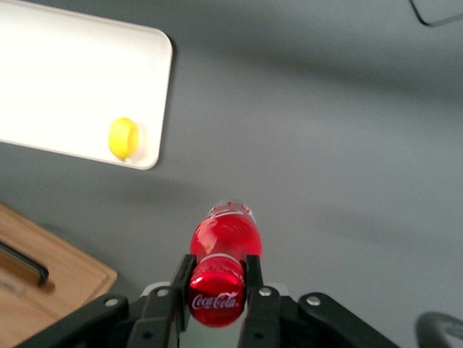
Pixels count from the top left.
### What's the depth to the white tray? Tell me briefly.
Depth: 0.528 m.

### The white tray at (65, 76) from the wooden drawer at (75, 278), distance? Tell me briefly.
It's about 0.401 m.

